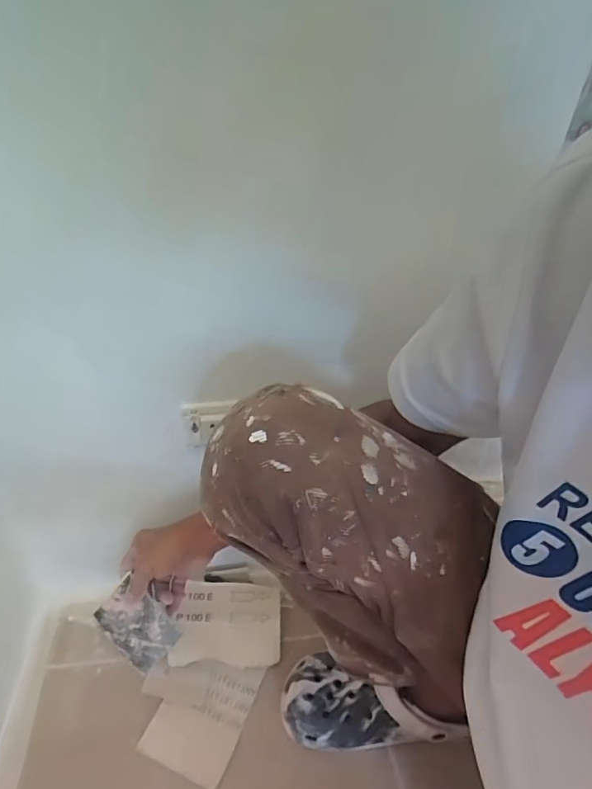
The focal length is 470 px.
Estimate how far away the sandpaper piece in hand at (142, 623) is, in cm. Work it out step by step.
Edge pixels: (111, 593), (165, 656)
True span ≈ 10.0 cm
Apparent span = √((165 − 111)² + (656 − 593)²) = 83 px
Distance = focal length × true span ÷ apparent span = 470 × 10.0 ÷ 83 = 56.6 cm
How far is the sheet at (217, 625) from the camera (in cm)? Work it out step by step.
Edge pixels: (176, 621), (281, 621)
True span ≈ 14.4 cm
Apparent span = 281 − 176 = 105 px
Distance = focal length × true span ÷ apparent span = 470 × 14.4 ÷ 105 = 64.5 cm
